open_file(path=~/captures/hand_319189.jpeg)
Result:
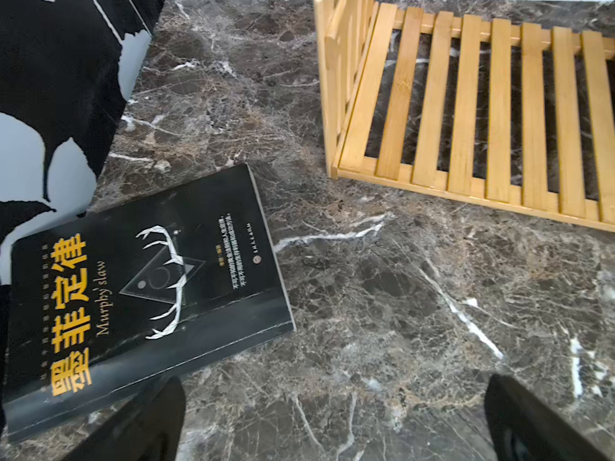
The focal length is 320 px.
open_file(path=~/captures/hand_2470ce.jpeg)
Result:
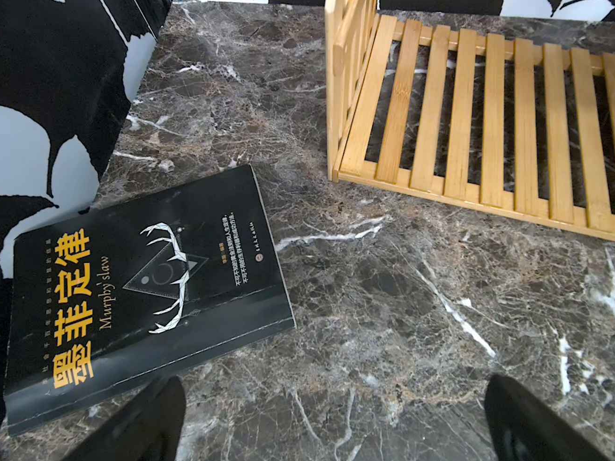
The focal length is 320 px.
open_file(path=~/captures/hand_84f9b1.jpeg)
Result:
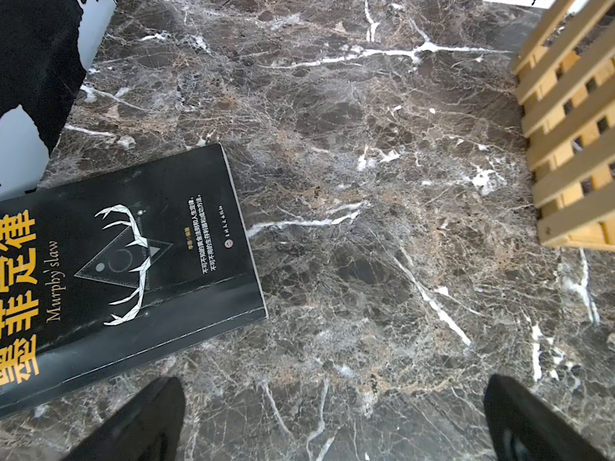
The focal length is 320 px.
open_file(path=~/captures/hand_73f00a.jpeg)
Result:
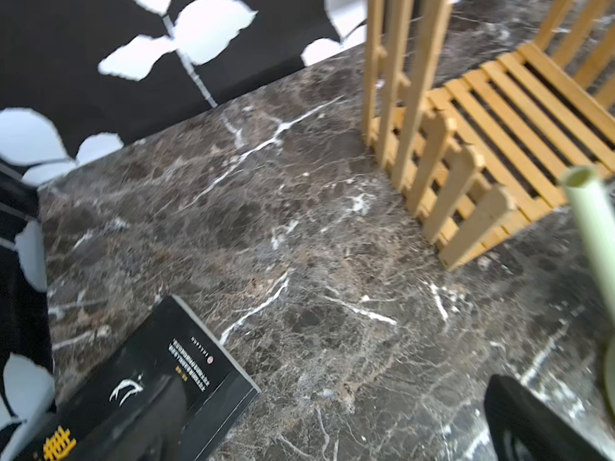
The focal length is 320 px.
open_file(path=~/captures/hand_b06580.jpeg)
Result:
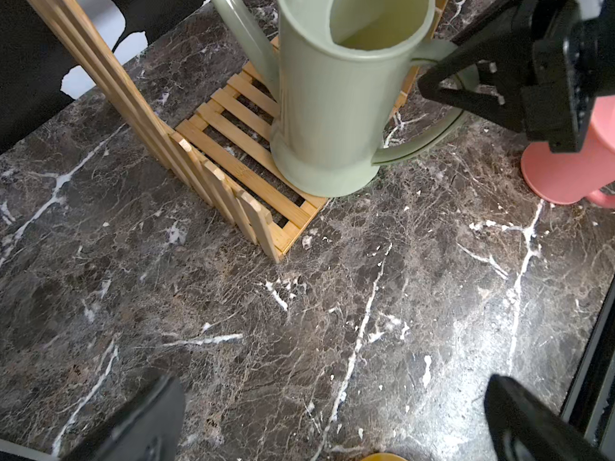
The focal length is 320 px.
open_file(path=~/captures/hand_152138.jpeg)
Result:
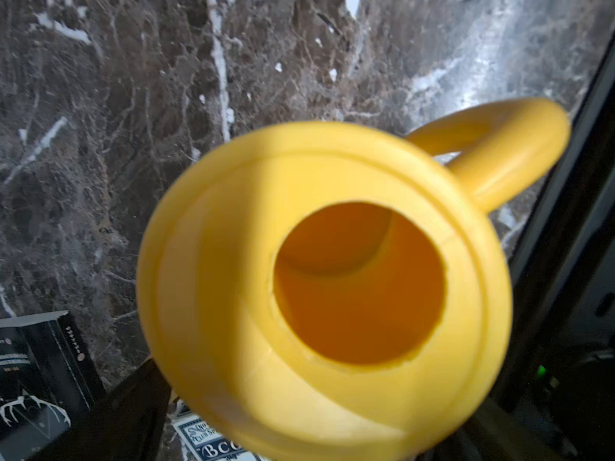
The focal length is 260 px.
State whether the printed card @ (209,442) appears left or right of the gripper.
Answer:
Left
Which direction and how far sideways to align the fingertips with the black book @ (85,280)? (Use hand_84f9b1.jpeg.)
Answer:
Left 18.1 centimetres
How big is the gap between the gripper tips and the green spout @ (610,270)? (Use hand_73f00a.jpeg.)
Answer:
About 22.0 centimetres
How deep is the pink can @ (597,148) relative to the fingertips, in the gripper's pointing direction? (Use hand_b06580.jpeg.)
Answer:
About 26.7 centimetres
